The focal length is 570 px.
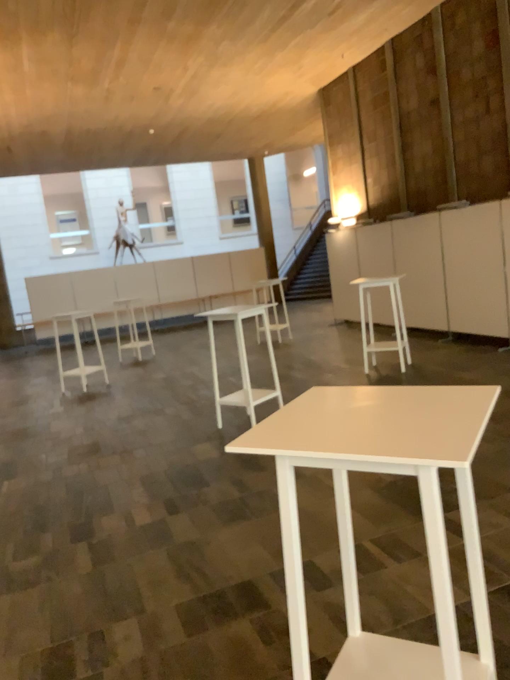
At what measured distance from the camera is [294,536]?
1498mm

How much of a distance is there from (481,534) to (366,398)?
174 centimetres

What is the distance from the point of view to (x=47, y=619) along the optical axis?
112 inches

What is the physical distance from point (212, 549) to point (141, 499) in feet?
3.45

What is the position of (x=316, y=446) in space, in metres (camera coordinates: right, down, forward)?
(0.15, 0.27, 1.37)

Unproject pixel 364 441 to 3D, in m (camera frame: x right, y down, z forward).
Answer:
(0.27, 0.26, 1.38)

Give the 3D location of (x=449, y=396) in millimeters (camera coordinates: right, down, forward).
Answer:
(549, 178, 1609)

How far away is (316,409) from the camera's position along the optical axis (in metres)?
1.66

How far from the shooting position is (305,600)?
255 centimetres

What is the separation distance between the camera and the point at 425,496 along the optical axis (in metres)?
1.33

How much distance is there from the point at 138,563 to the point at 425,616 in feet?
5.26

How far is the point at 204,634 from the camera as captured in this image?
2570mm

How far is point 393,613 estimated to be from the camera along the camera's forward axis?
8.25 ft

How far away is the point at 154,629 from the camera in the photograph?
2658mm

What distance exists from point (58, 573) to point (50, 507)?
1.04 meters

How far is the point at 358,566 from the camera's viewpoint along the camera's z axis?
2869 millimetres
